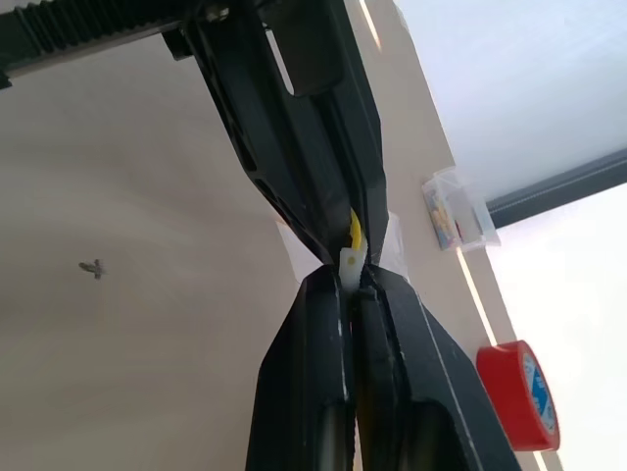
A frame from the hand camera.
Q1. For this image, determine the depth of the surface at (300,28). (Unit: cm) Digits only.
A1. 8.9

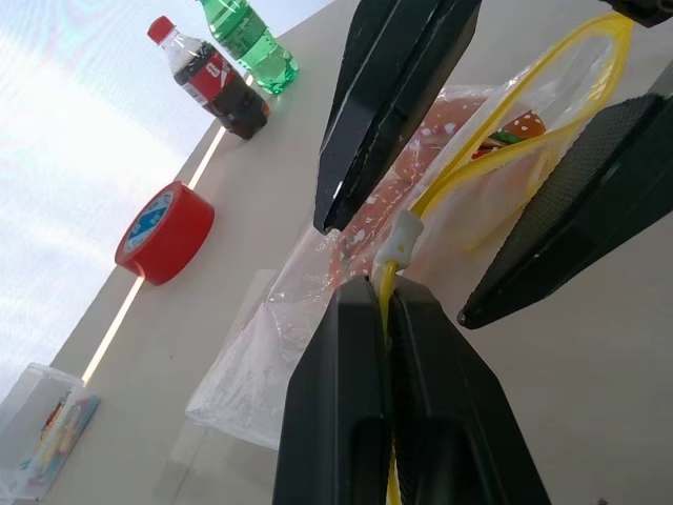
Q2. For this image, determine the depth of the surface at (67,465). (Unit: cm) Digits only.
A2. 34.5

